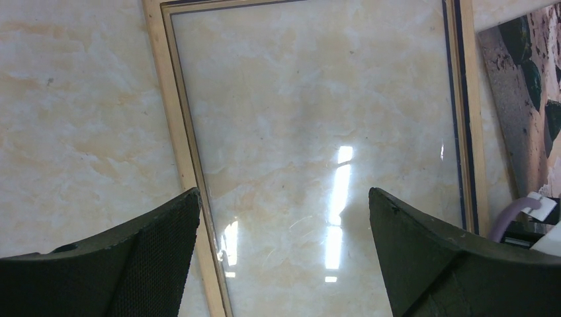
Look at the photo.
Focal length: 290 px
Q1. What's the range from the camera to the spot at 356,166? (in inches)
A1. 12.8in

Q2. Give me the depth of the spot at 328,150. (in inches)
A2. 12.5in

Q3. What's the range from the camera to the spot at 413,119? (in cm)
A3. 32.9cm

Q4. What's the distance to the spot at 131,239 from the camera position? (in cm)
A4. 8.2cm

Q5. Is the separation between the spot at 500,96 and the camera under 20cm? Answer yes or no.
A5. no

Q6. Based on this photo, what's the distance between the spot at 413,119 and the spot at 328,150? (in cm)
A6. 10.7cm

